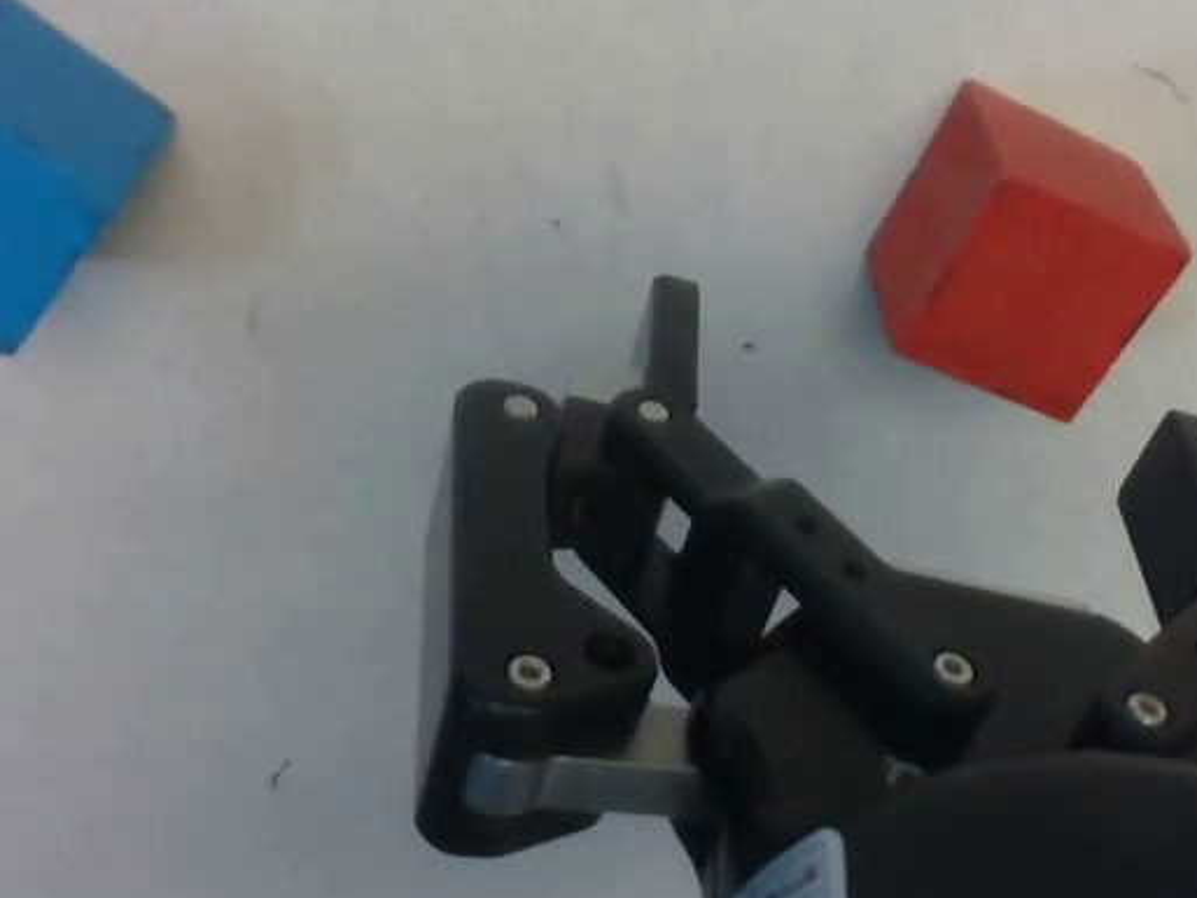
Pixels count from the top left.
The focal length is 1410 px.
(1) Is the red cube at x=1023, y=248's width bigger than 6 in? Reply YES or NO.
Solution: NO
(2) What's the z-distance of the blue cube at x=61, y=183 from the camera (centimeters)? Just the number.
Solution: 28.5
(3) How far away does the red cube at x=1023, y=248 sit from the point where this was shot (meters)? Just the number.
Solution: 0.303
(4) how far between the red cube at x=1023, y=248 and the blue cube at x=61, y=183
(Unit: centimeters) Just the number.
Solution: 19.6
